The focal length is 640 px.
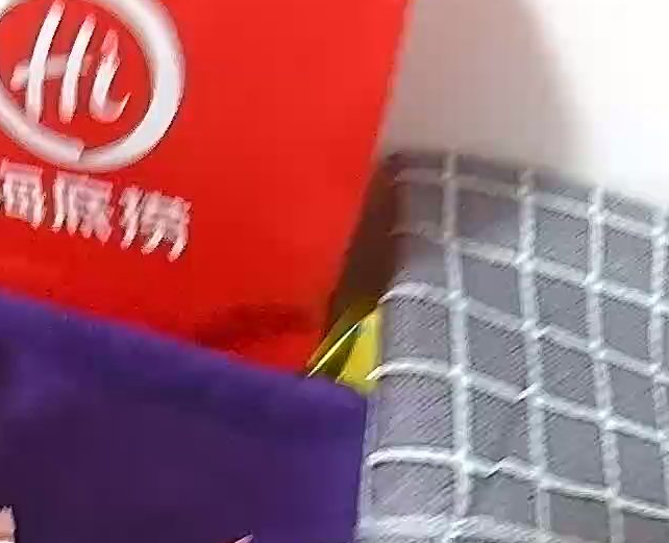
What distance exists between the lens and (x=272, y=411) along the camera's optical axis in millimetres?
278

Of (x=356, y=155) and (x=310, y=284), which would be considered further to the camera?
(x=310, y=284)

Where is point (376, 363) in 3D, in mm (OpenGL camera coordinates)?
(19, -39, -279)

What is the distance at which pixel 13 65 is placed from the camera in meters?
0.210

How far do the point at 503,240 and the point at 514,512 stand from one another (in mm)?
144

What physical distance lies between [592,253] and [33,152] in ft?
0.918

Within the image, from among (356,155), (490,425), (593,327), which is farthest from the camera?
(593,327)

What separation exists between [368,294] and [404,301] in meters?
0.037

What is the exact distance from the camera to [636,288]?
331mm

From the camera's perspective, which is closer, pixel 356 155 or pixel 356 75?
pixel 356 75

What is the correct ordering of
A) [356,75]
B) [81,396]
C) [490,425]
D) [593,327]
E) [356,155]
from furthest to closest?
[593,327] > [81,396] > [490,425] > [356,155] > [356,75]

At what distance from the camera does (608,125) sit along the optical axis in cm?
32.8

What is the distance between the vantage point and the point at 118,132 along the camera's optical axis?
0.228 m

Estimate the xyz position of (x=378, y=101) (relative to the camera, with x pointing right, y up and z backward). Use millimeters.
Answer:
(17, 58, -217)

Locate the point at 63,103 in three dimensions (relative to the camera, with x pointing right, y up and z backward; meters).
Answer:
(-0.097, 0.067, -0.221)

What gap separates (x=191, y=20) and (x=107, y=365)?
0.163m

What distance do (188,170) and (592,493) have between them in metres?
0.213

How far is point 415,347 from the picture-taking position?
0.273 meters

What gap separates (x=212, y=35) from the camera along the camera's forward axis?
202mm

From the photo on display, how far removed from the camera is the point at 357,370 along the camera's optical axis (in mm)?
297

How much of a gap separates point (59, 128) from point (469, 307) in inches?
7.58

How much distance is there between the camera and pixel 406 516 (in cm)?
22.5

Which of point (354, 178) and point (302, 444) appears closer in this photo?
point (354, 178)
